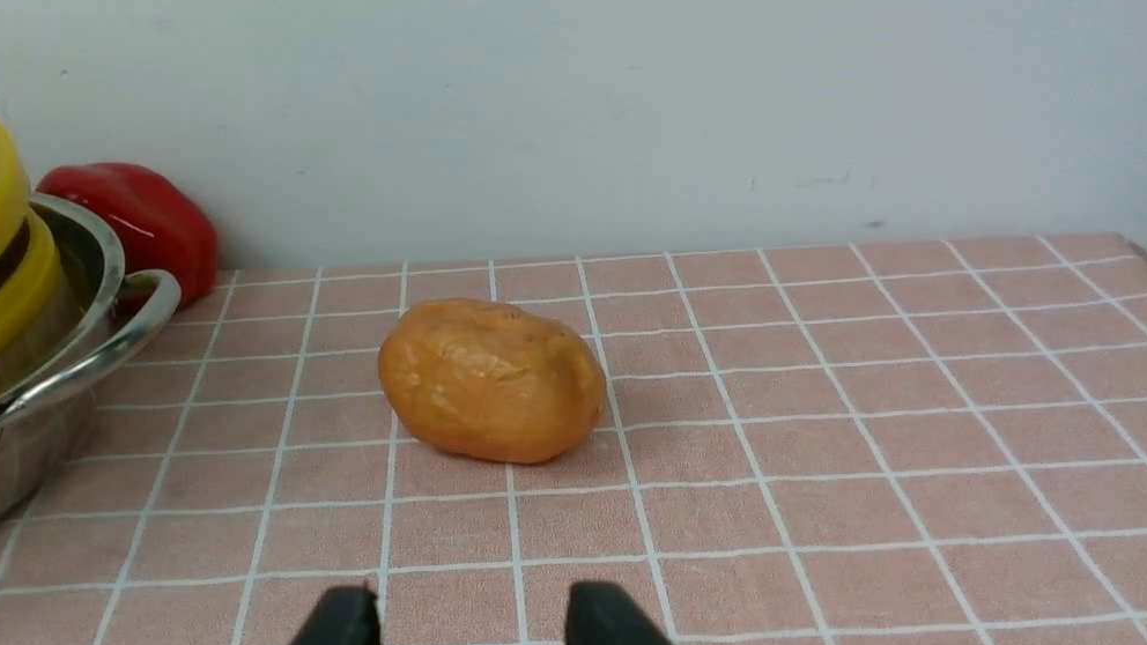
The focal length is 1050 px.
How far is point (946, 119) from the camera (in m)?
0.523
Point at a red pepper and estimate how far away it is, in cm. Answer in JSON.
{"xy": [152, 215], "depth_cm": 52.3}
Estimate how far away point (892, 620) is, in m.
0.329
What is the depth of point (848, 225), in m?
0.560
